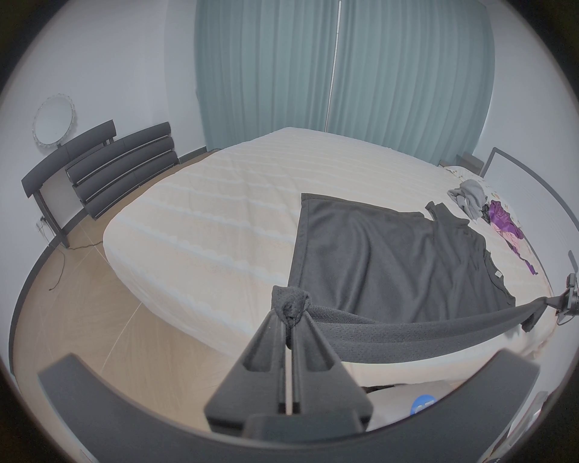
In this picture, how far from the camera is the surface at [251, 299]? 18.7 centimetres
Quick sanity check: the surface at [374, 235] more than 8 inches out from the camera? Yes
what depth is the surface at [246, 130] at 159.0 centimetres
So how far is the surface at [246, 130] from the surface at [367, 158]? 150.9 centimetres
